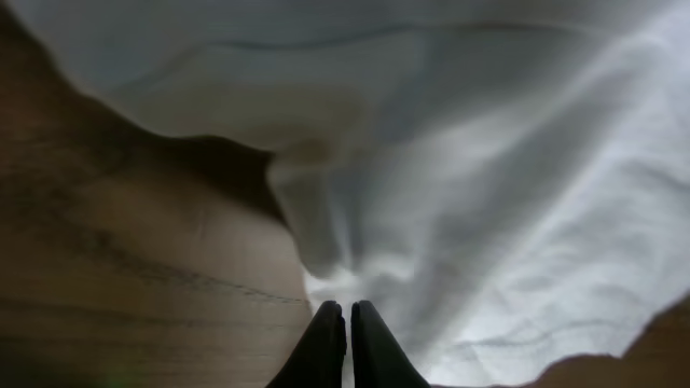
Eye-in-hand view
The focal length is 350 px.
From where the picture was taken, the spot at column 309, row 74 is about 8 centimeters away.
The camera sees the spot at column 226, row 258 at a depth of 10 centimeters.
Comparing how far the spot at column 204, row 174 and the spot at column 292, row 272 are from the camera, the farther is the spot at column 292, row 272.
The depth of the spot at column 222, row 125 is 8 centimeters.
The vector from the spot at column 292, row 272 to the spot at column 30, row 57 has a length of 8 centimeters.
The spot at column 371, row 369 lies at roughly 6 centimeters from the camera.
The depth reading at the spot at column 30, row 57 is 7 centimeters.
